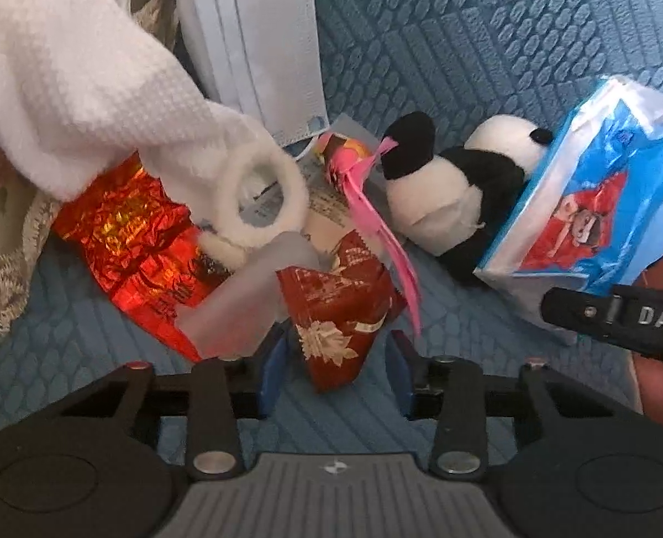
From where the picture was taken, the spot at (242, 271) is about sixteen centimetres away.
The red packet at (338, 315) and the spot at (624, 87) sit about nineteen centimetres from each other.
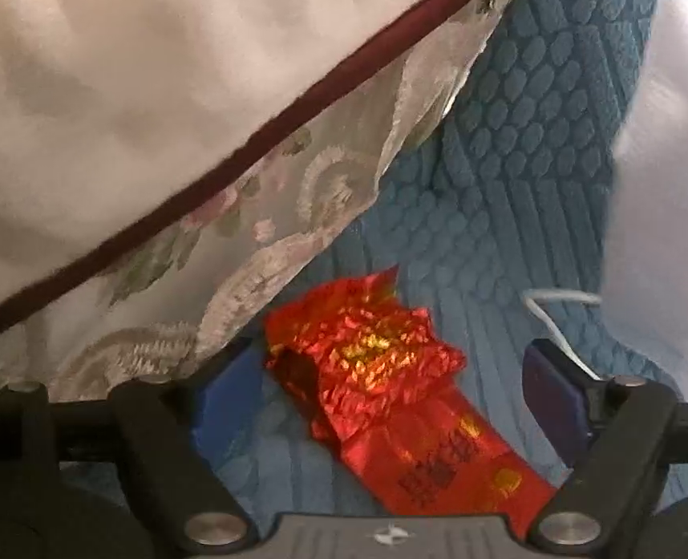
From where the picture was taken, the crumpled red foil wrapper at (394, 380) is about seventeen centimetres away.
The crumpled red foil wrapper at (394, 380) and the spot at (116, 297) sit about eight centimetres from each other.
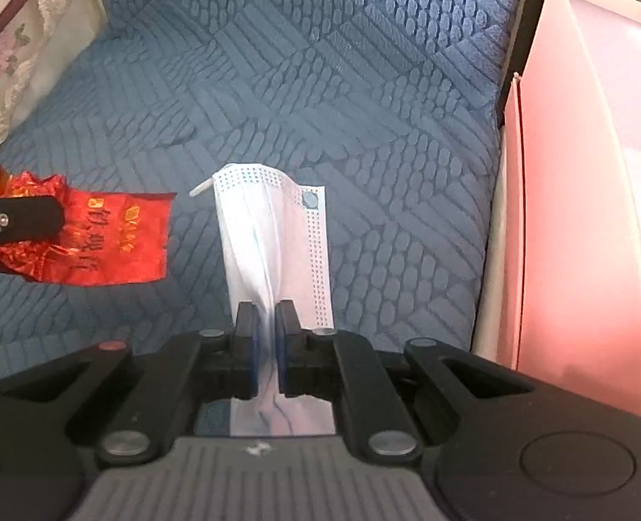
From where the picture was taken, the face mask at (274, 228) is about sixteen centimetres away.
The face mask at (274, 228) and the spot at (72, 62) sit about thirty-one centimetres from each other.
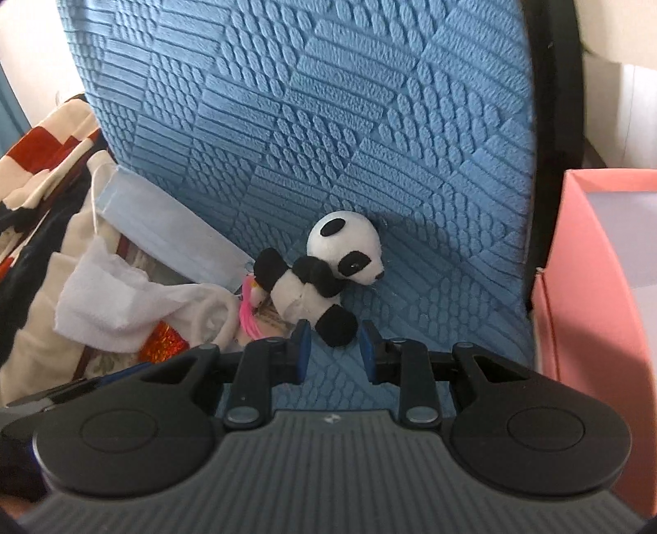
From where the picture was taken, the panda at (325, 271) is about twenty-two centimetres away.
The spot at (270, 86) and the panda at (325, 271) sit about thirteen centimetres from each other.
